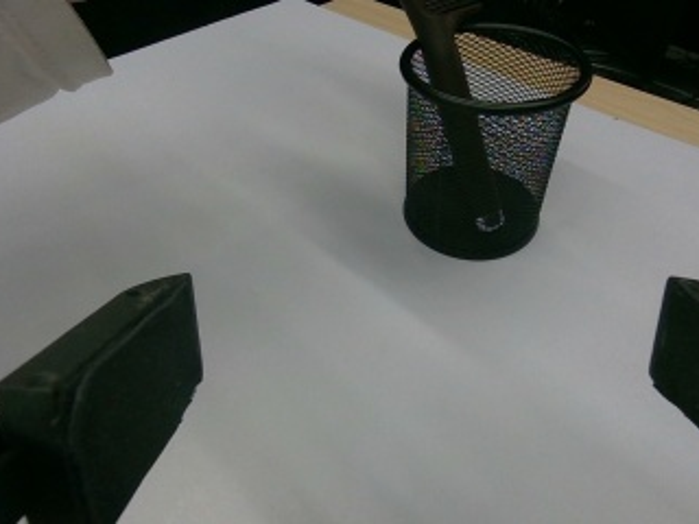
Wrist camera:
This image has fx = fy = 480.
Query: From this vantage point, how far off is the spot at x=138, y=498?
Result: Maybe 19.5 cm.
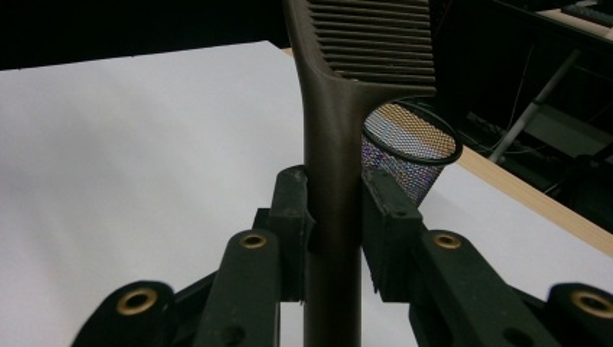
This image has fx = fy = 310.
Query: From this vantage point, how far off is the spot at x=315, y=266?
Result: Maybe 8.6 cm.
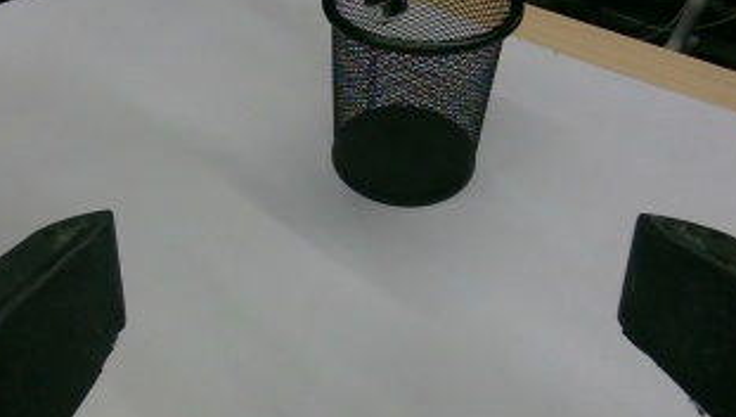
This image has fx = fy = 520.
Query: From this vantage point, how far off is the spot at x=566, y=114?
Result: Maybe 34.0 cm.
